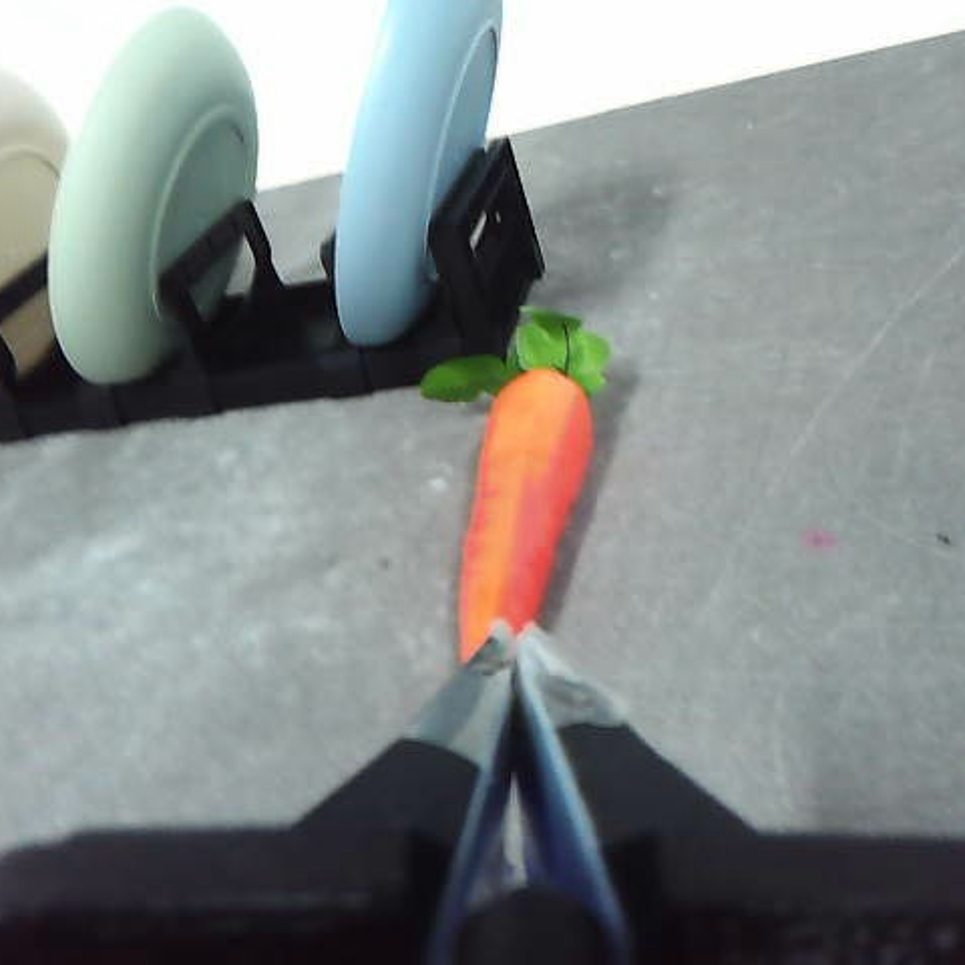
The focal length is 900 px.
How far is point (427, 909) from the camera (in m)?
0.066
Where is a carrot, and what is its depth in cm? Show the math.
Location: (537, 443)
Opposite edges: (472, 507), (564, 528)
Size in pixels = sqrt((564 - 472)**2 + (528 - 507)**2) = 94 px
Physical size ~ 3.3 cm
Distance = focal length * physical size / size in pixels = 900 * 3.3 / 94 = 31.6 cm
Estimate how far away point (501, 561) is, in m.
0.295
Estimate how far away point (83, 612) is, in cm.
37.7
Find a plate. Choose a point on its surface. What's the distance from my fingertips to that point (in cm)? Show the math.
Where the fingertips would meet: at (515, 654), depth ~ 13.4 cm
Plate: at (163, 155), depth ~ 40.9 cm
Ahead = object depth - fingertip depth = 40.9 - 13.4 = 27.5 cm
Right of the fingertips ~ -15.8 cm
Down from the fingertips ~ -17.1 cm
Total distance = sqrt(ahead**2 + right**2 + down**2) = sqrt(27.5**2 + (-15.8)**2 + (-17.1)**2) = 36.0 cm
